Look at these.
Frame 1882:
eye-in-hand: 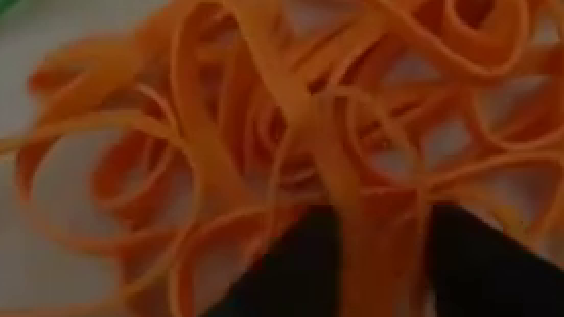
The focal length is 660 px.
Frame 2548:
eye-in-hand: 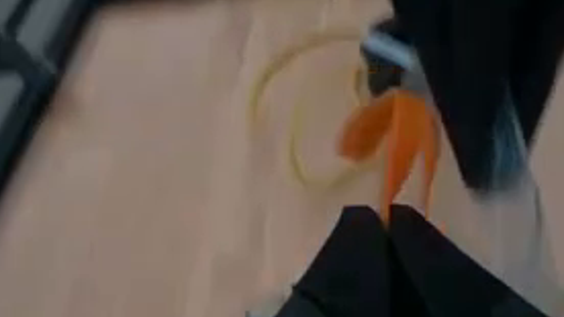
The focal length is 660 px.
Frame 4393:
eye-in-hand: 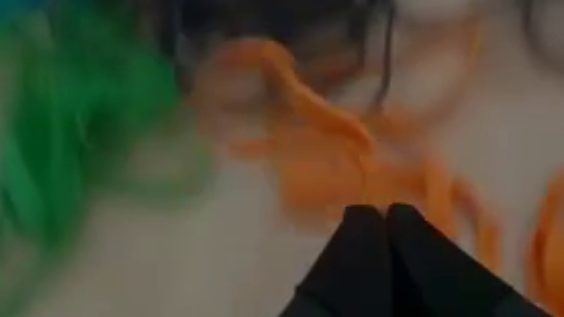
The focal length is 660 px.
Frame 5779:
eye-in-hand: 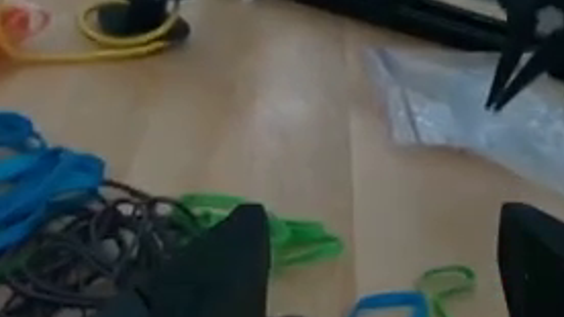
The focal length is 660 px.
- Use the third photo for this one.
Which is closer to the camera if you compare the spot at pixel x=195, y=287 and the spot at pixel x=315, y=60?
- the spot at pixel x=195, y=287
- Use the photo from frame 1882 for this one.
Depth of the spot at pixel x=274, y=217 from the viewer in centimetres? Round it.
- 11 cm
